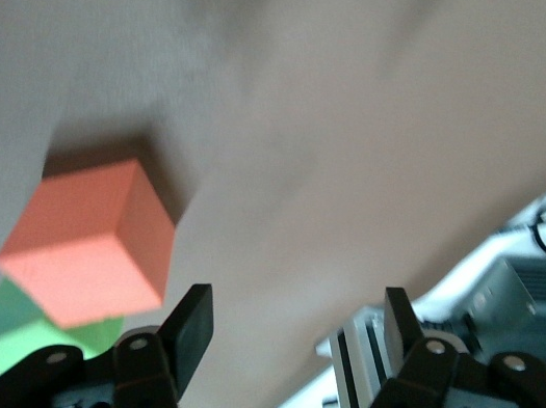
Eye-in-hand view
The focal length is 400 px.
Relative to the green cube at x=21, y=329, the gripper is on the right.
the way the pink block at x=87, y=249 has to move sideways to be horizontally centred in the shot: right.
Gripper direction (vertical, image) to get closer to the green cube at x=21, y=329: down.
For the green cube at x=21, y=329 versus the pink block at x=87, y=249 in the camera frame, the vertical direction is down.
